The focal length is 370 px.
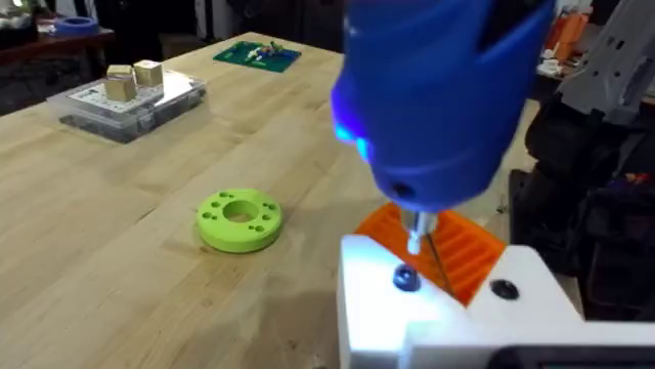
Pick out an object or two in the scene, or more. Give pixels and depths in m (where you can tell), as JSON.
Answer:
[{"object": "clear box", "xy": [125, 123]}, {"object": "green board", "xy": [270, 64], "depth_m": 0.826}, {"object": "screwdriver", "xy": [440, 93], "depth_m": 0.071}, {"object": "dark screw", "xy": [406, 277]}]

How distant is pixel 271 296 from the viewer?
330 millimetres

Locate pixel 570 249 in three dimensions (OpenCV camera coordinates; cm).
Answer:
(26.3, 6.5, 39.9)

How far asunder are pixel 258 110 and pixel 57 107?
0.289 m

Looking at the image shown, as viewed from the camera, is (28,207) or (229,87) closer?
(28,207)

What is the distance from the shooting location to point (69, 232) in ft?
1.192

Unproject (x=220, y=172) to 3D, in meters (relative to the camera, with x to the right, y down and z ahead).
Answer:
(-0.133, -0.020, 0.476)

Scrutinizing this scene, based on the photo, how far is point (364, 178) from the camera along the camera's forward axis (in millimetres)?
505

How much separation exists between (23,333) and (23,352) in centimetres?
1.6

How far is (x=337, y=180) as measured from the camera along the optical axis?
49.3cm

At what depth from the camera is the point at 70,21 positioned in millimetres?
1182

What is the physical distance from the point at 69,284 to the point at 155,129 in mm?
284

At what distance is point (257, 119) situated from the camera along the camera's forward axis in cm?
61.1

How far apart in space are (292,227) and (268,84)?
0.418 m

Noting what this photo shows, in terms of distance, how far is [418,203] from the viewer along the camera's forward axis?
9.5 centimetres

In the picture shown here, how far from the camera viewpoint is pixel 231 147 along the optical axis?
52.9 cm

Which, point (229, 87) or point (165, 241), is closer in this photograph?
point (165, 241)

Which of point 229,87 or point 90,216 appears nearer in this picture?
point 90,216
